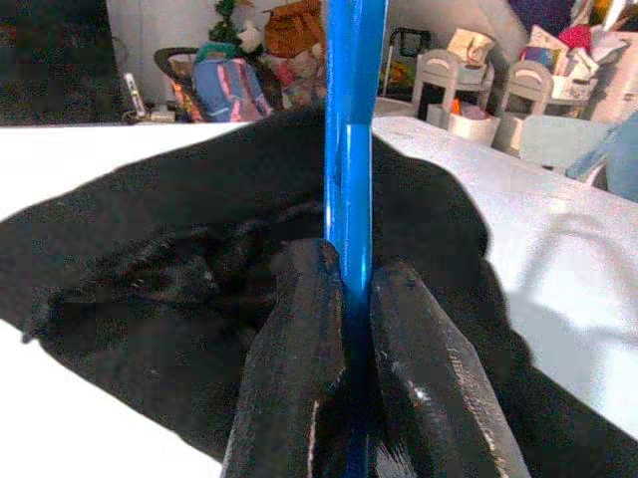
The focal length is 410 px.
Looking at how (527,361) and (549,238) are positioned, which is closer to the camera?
(527,361)

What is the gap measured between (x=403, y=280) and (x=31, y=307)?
0.180m

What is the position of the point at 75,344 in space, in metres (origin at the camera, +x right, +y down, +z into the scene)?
(-0.111, 0.047, 0.181)

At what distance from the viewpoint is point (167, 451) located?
17.7 centimetres

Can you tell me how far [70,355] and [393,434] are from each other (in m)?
0.173

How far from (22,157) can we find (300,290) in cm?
54.5

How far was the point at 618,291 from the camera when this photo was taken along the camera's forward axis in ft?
1.097

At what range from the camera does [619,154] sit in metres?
0.728

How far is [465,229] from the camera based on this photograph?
0.182 meters

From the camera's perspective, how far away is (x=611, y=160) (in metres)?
0.736

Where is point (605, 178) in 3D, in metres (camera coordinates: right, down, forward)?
(0.535, -0.113, 0.755)

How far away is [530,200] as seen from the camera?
19.60 inches

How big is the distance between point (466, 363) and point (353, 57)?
6.7 centimetres

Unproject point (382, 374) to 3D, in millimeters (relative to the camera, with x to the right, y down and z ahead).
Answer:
(10, 22, 66)

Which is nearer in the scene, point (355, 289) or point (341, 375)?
point (341, 375)

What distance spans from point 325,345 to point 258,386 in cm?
1.2

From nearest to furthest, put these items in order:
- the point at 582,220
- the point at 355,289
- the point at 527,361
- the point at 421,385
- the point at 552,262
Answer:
the point at 421,385 → the point at 355,289 → the point at 527,361 → the point at 552,262 → the point at 582,220

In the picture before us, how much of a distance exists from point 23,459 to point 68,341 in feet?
0.161

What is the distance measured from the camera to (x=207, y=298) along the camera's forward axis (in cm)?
18.0

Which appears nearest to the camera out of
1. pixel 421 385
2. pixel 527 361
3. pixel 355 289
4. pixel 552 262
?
pixel 421 385

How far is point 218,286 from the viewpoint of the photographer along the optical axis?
18.0 cm

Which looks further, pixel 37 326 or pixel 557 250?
pixel 557 250

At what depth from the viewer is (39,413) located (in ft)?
0.616
